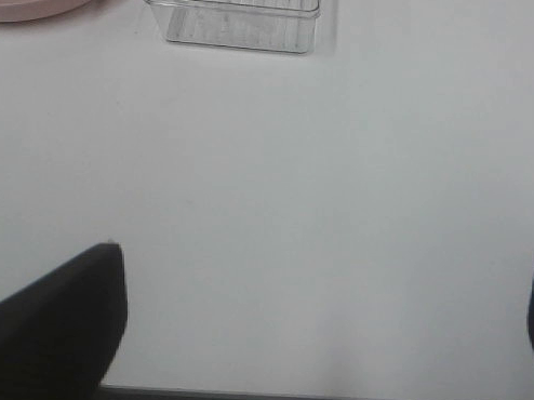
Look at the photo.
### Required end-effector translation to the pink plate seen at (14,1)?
left: 251 mm, up: 23 mm and forward: 359 mm

